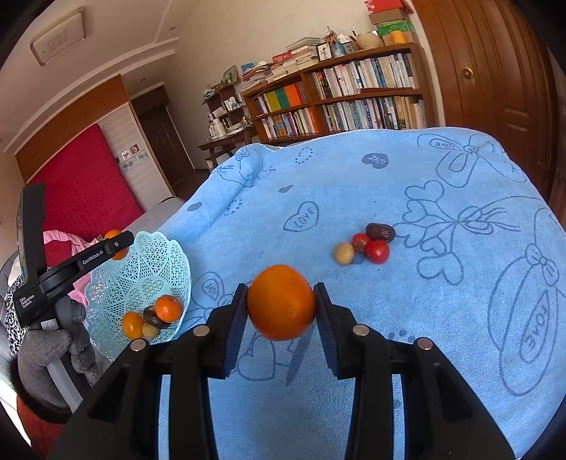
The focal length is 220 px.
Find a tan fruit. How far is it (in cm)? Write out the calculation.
Pixel: (344, 254)
Opposite edges: (339, 244), (349, 264)
Span in pixels = √((349 − 339)² + (264 − 244)²) = 22 px
Actual span ≈ 2.8 cm
Distance from the camera = focal length × actual span ÷ span in pixels = 220 × 2.8 ÷ 22 = 28.0 cm
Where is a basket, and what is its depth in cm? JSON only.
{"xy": [142, 272], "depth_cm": 33.1}
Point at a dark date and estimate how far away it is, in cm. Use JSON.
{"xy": [380, 232], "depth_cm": 24.9}
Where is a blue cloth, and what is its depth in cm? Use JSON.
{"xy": [407, 318], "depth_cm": 17.7}
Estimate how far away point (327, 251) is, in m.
0.29
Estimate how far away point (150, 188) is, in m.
3.13
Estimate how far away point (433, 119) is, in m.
0.86
